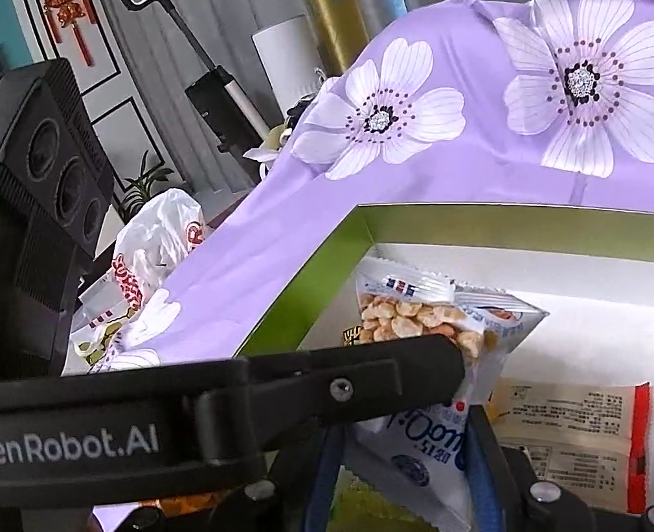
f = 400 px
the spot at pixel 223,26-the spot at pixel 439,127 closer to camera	The spot at pixel 439,127
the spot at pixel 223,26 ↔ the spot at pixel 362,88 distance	1090 millimetres
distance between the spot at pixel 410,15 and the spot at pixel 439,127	211 millimetres
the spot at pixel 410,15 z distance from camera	523 millimetres
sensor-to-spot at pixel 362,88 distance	569 millimetres
